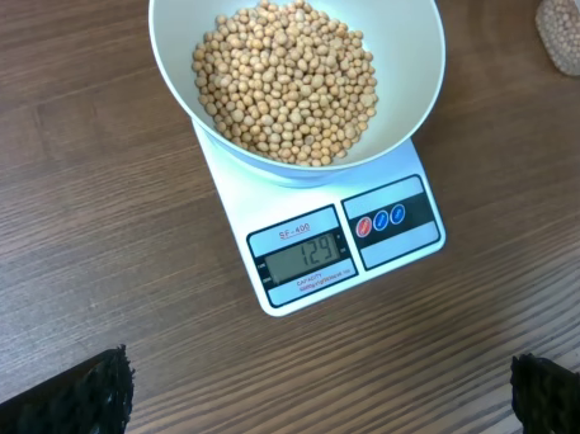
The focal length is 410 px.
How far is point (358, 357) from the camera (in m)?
0.307
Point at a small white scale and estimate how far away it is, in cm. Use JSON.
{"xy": [329, 234], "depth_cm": 29.9}
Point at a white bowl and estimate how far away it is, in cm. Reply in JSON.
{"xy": [400, 24], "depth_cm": 27.4}
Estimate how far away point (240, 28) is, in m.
0.275
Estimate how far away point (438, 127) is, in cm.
35.4
